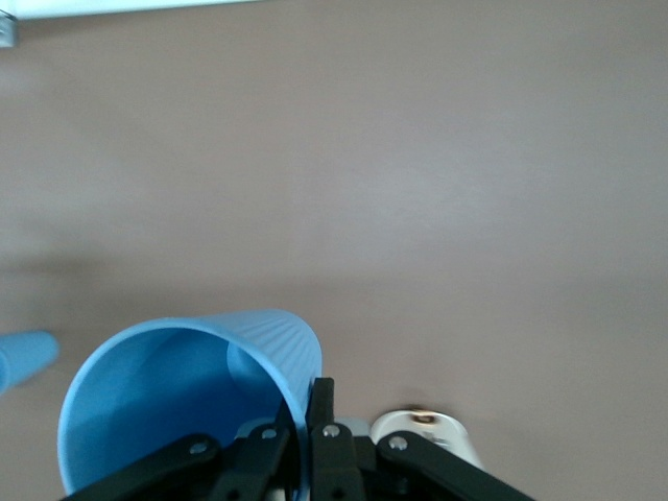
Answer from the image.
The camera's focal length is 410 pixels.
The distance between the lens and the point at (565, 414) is 58 cm.
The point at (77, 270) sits 61 cm from the camera.
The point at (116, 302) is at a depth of 61 cm.
